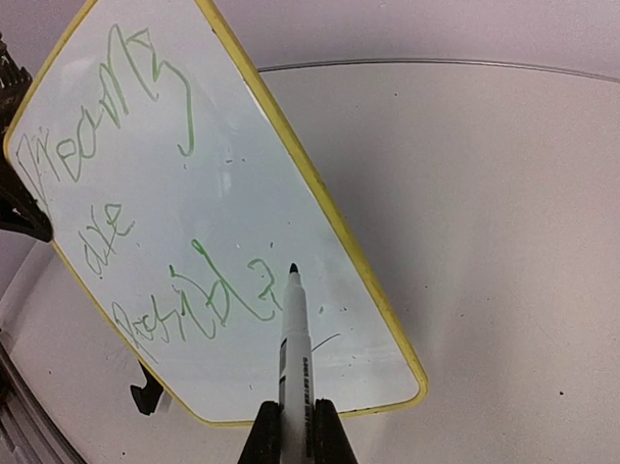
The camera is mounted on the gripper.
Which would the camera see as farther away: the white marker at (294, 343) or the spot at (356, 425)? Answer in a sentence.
Of the pair the white marker at (294, 343) and the spot at (356, 425), the one farther out is the spot at (356, 425).
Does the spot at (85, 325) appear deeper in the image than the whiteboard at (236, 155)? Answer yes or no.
Yes
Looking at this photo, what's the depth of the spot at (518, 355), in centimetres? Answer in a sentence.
Relative to the camera, the spot at (518, 355) sits at a depth of 23.4 centimetres.
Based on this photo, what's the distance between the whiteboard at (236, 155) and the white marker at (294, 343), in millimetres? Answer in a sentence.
A straight line from the whiteboard at (236, 155) to the white marker at (294, 343) would be 94 millimetres long.
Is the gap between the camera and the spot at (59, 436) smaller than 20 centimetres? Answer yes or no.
No
